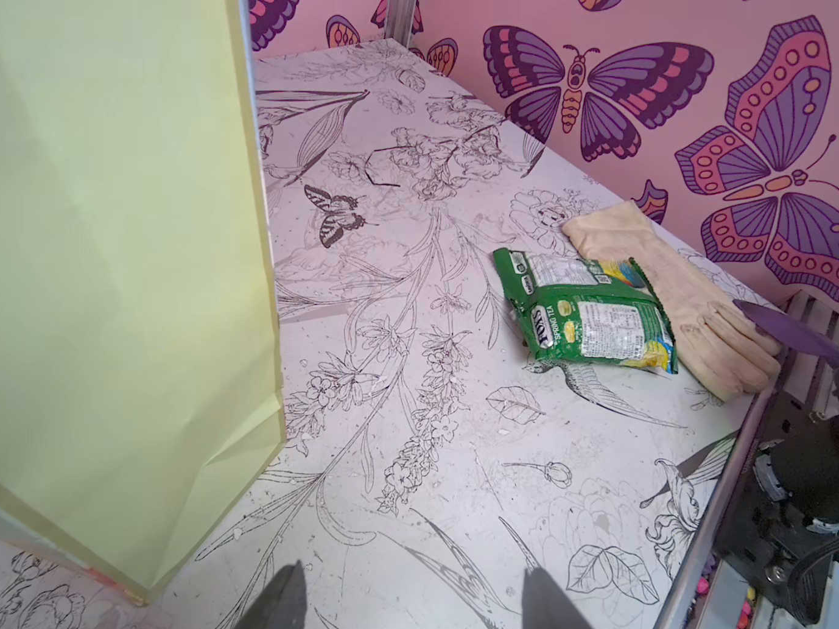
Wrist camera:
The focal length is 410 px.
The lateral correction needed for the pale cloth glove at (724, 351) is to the right.
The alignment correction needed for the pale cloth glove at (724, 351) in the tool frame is 0.312 m right and 0.093 m down.
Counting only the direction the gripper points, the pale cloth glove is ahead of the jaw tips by 0.308 m.
